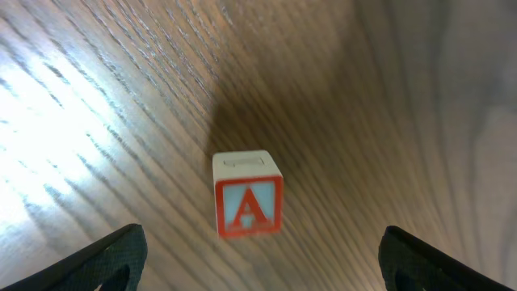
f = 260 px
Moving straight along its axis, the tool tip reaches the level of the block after 25 millimetres.
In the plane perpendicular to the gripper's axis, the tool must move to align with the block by 4 millimetres left and 9 millimetres up.
